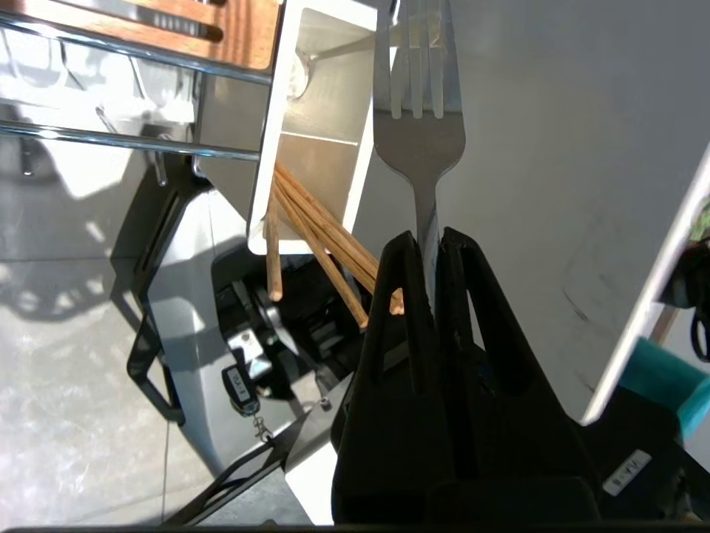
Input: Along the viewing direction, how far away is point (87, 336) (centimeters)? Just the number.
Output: 92.7
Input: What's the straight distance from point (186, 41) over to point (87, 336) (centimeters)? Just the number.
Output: 82.6
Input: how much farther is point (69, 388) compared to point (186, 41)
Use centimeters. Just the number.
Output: 69.9
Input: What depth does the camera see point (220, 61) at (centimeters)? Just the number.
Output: 26.4
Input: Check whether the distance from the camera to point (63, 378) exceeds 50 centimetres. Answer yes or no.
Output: yes
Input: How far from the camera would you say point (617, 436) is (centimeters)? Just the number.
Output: 30.2
